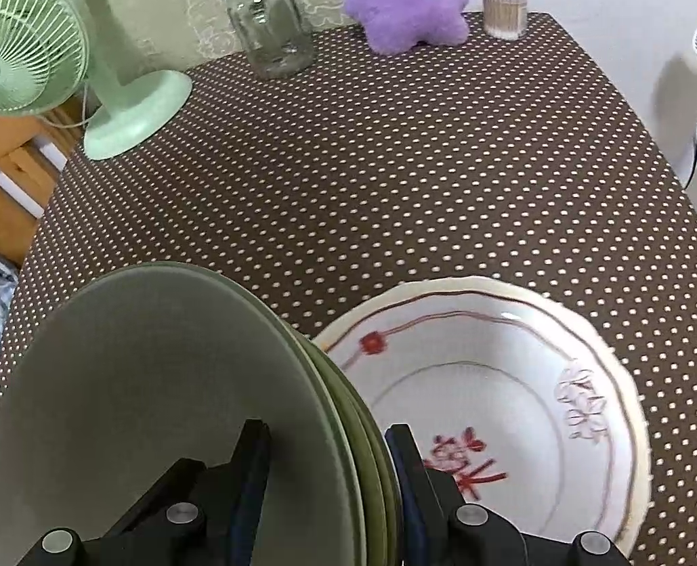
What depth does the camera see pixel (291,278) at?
29.8 centimetres.
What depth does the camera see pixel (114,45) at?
46.8 centimetres.
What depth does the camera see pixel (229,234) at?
33.3 centimetres.
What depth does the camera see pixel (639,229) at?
26.8 centimetres.
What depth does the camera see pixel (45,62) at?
28.6 centimetres.
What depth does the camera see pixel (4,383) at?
31.2 centimetres.
